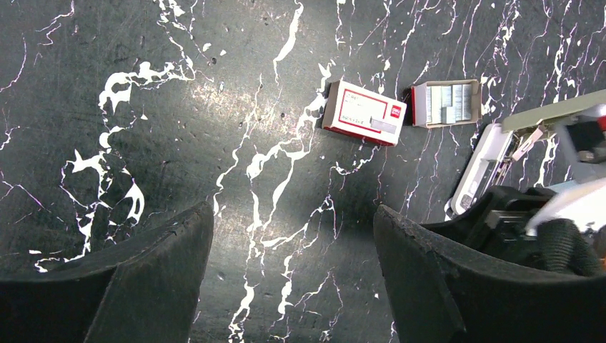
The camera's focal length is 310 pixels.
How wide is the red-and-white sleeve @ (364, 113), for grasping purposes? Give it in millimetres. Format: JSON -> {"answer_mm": 38}
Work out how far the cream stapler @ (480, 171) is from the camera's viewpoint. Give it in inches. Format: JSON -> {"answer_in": 12.4}
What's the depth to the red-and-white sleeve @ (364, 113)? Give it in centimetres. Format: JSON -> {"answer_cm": 25.3}
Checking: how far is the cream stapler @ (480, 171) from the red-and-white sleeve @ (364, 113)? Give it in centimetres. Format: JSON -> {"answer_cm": 15.4}
